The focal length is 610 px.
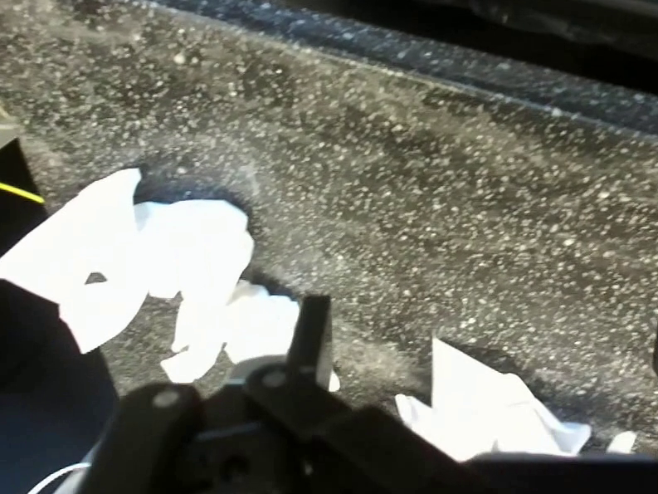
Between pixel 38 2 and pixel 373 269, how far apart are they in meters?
0.218

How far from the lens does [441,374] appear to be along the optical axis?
14.67 inches

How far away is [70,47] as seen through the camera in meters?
0.325

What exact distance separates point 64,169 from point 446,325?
0.848ft

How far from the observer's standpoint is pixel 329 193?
0.320 m

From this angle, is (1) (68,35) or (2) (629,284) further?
(1) (68,35)

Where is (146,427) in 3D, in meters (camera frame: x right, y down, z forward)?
(-0.029, 0.029, 0.102)

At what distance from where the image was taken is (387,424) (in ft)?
0.308

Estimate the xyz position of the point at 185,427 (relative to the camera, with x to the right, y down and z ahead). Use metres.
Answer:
(-0.023, 0.030, 0.104)

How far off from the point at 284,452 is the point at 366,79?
0.192 m

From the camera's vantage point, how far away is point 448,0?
41.6 centimetres

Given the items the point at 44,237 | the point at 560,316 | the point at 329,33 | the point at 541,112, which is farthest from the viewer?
the point at 44,237

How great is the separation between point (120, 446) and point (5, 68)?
0.325 metres

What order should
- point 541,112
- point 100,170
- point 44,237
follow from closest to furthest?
point 541,112 < point 44,237 < point 100,170

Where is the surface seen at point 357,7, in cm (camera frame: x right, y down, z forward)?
(2.2, -18.7, 47.2)

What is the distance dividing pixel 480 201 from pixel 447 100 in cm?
5.4

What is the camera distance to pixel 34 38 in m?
0.332

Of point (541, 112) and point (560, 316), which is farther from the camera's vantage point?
point (560, 316)

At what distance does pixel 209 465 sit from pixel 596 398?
29.3 centimetres

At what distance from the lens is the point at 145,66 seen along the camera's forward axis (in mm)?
313

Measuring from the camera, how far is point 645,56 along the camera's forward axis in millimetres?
386

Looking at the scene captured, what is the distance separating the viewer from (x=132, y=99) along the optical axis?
33.2cm
